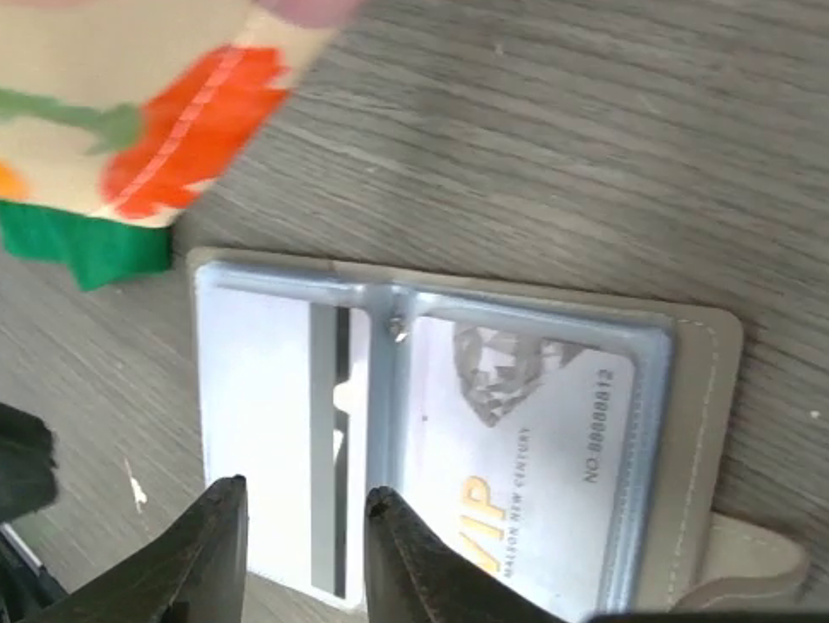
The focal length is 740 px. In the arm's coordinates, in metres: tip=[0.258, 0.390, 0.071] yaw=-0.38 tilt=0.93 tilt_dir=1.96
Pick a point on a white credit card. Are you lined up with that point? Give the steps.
White credit card: pixel (520, 399)
Spot straight below the gripper: (432, 448)
Error right in the image ~ 0.022 m
Error up in the image ~ 0.017 m
Image right, in the arm's axes = (cos(yaw), sin(yaw)) = (cos(-0.38), sin(-0.38)) = (0.929, -0.371)
Image up, in the arm's axes = (-sin(yaw), cos(yaw)) = (0.371, 0.929)
Move = error right * image right + error up * image up = 0.022 * (0.929, -0.371) + 0.017 * (0.371, 0.929) = (0.027, 0.008) m
Target = tip + move = (0.258, 0.390) + (0.027, 0.008) = (0.285, 0.398) m
Length of the move = sqrt(0.027**2 + 0.008**2) = 0.028 m
Lined up (within 0.02 m)? 0.028 >= 0.02, so no
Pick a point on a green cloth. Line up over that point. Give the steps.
Green cloth: pixel (111, 250)
Spot straight below the gripper: (432, 448)
Error right in the image ~ -0.123 m
Error up in the image ~ 0.044 m
Image right, in the arm's axes = (cos(yaw), sin(yaw)) = (cos(-0.38), sin(-0.38)) = (0.929, -0.371)
Image up, in the arm's axes = (-sin(yaw), cos(yaw)) = (0.371, 0.929)
Move = error right * image right + error up * image up = -0.123 * (0.929, -0.371) + 0.044 * (0.371, 0.929) = (-0.098, 0.087) m
Target = tip + move = (0.258, 0.390) + (-0.098, 0.087) = (0.160, 0.477) m
Length of the move = sqrt((-0.098)**2 + 0.087**2) = 0.131 m
Lined up before the move (within 0.02 m)? 0.131 >= 0.02, so no
